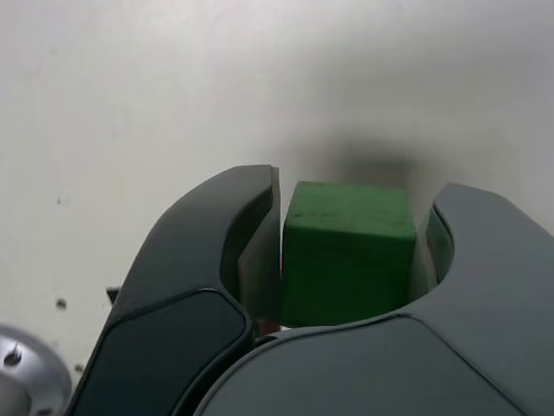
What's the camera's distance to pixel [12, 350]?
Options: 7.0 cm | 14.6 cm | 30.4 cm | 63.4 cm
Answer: 30.4 cm
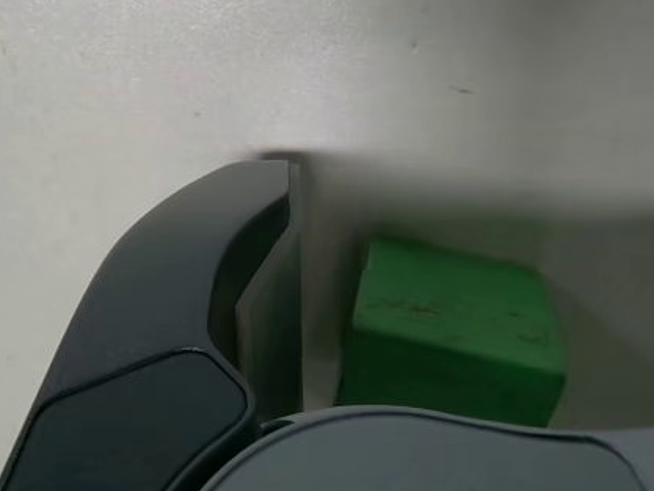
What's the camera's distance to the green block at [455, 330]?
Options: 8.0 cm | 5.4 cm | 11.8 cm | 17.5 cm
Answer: 11.8 cm
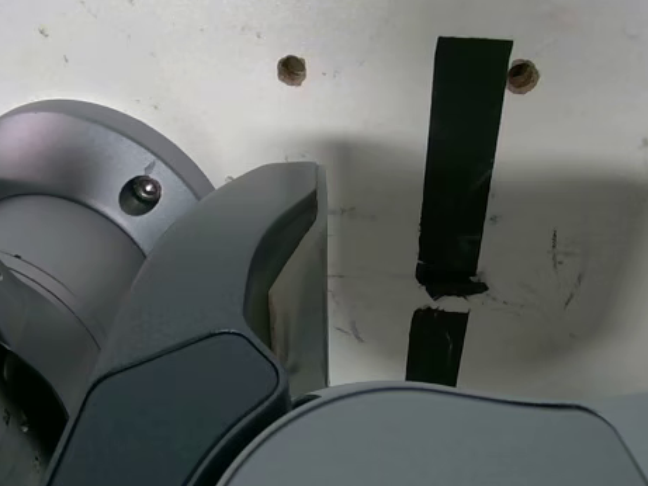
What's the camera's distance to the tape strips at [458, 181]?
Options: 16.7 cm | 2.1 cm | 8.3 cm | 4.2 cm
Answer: 16.7 cm
